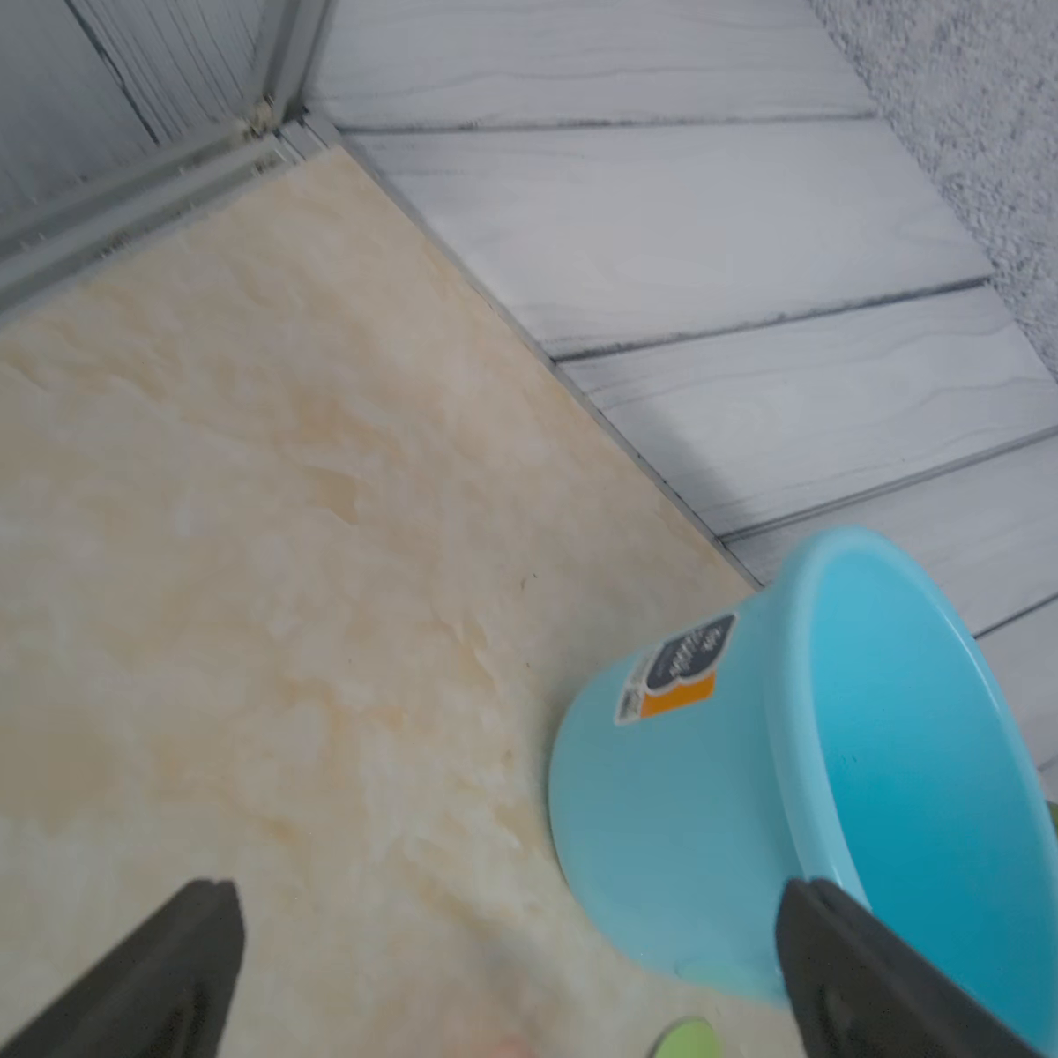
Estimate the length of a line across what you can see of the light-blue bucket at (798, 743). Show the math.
Actual span ≈ 22.4 cm
Edges: (628, 954), (1028, 755)
Span in the image = √((1028 - 628)² + (954 - 755)²) = 447 px
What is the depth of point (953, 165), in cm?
34.5
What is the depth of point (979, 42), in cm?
30.7
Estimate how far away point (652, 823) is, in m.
0.264
